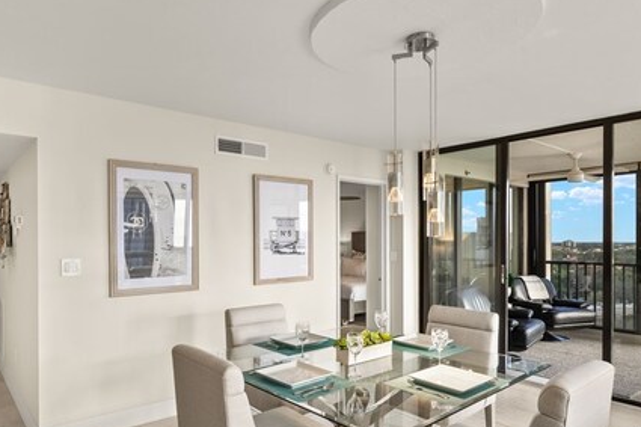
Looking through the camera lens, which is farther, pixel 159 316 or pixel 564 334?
pixel 564 334

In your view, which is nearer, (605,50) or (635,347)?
(605,50)

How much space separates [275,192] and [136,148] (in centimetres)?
131

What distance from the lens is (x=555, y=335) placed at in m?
5.99

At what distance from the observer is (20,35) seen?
2280 mm

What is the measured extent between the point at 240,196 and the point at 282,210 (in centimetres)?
48

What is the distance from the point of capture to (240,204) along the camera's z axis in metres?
3.94

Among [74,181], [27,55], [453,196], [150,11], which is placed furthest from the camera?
[453,196]

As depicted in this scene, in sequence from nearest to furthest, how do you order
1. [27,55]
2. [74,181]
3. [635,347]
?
1. [27,55]
2. [74,181]
3. [635,347]

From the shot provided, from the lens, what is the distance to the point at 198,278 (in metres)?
3.60

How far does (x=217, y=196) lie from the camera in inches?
150

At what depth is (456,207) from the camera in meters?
5.19

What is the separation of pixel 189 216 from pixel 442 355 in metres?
2.21

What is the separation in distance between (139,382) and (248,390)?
115 centimetres

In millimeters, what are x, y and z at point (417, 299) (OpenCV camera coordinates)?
(1137, 1038, 5305)

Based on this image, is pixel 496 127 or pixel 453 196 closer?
pixel 496 127

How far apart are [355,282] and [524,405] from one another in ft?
11.5

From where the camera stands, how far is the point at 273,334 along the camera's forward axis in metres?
3.11

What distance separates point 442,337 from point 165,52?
7.41 ft

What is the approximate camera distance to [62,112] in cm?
305

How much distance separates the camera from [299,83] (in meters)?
3.06

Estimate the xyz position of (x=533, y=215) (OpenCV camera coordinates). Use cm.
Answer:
(260, 4, 566)

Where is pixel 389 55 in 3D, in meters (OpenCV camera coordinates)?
(0.36, -0.82, 2.46)
